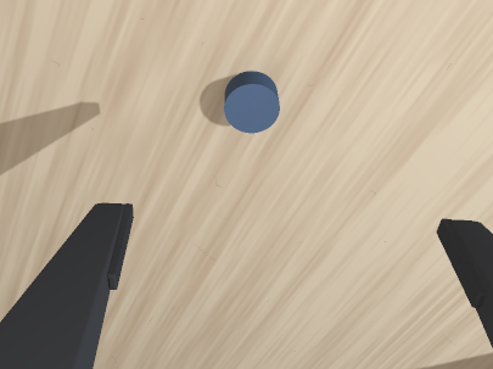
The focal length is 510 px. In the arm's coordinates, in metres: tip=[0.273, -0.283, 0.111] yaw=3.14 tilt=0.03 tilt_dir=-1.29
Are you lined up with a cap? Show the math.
Cap: pixel (251, 101)
Spot straight below the gripper: (260, 24)
Error right in the image ≈ -0.002 m
Error up in the image ≈ -0.031 m
Image right, in the arm's axes = (cos(yaw), sin(yaw)) = (cos(3.14), sin(3.14)) = (-1.000, 0.002)
Image up, in the arm's axes = (-sin(yaw), cos(yaw)) = (-0.002, -1.000)
Move = error right * image right + error up * image up = -0.002 * (-1.000, 0.002) + (-0.031) * (-0.002, -1.000) = (0.002, 0.031) m
New position = tip + move = (0.273, -0.283) + (0.002, 0.031) = (0.275, -0.252) m
Distance to move = sqrt(0.002^2 + 0.031^2) = 0.031 m
Lined up (within 0.02 m)? 0.031 >= 0.02, so no
